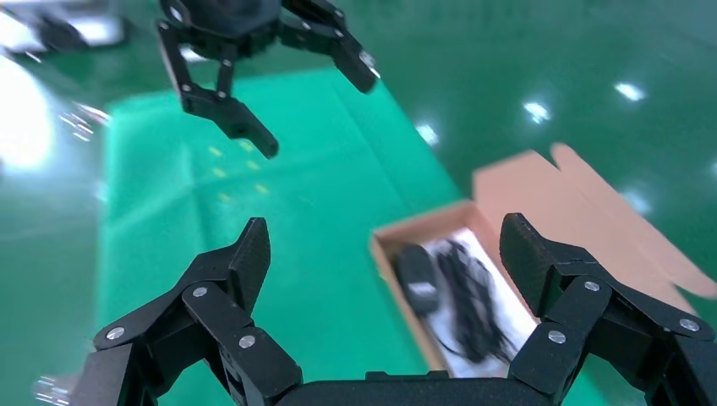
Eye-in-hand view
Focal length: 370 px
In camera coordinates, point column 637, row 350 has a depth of 9.1 cm.
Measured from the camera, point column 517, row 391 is 6.7 cm away.
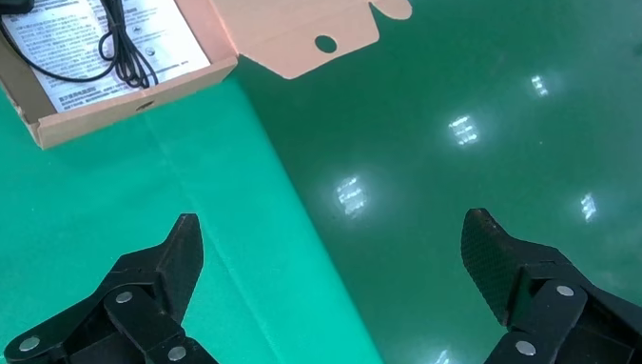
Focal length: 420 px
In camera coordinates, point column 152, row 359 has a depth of 7.8 cm.
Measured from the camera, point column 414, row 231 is 51.7 cm away.
